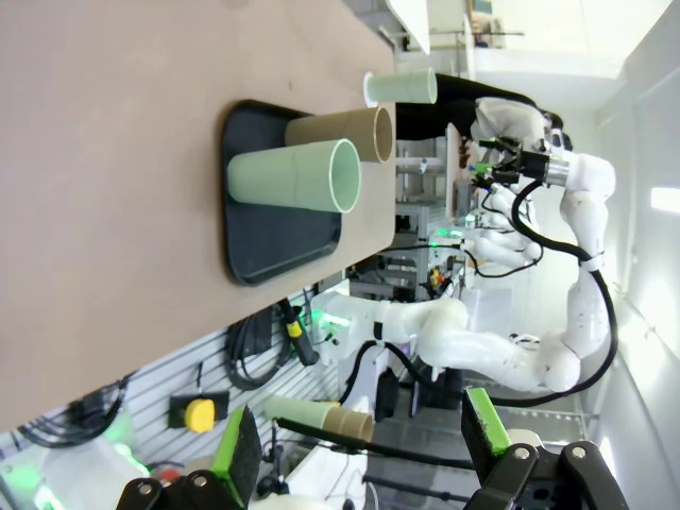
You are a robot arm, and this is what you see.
Query: Does the surface at (633, 105) appear closer to the camera than the surface at (289, 403) in this picture? Return a boolean.
Result: False
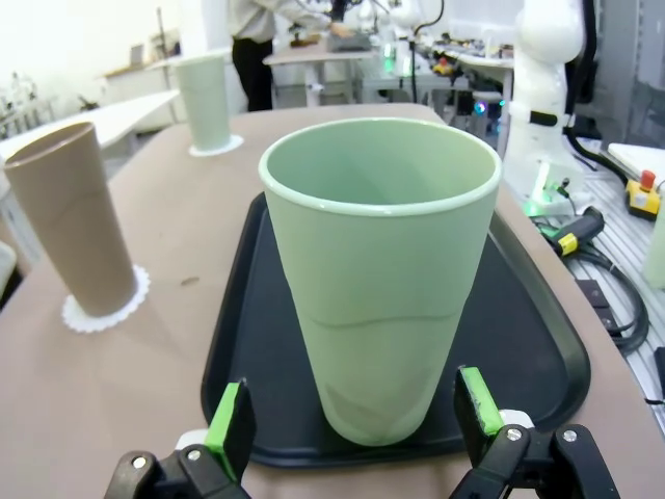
Query: Does the surface at (307, 470) appear closer to the camera than the surface at (454, 240) in this picture? Return a boolean.
Result: False
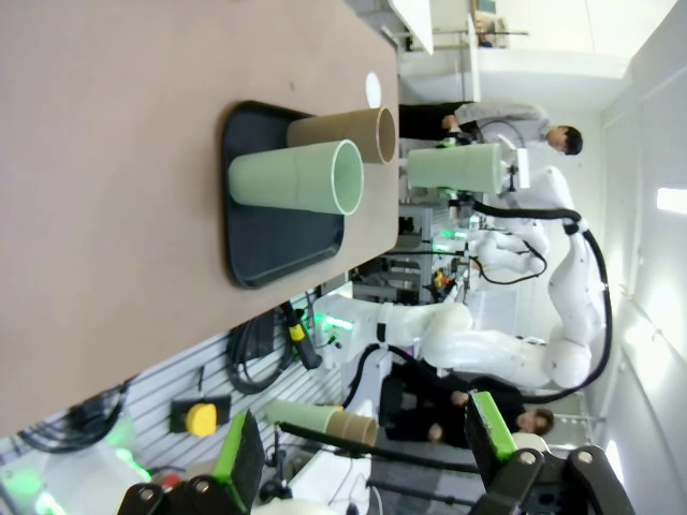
Query: Does the surface at (654, 140) appear closer to the camera than the surface at (592, 115) in this picture? Return a boolean.
Result: True
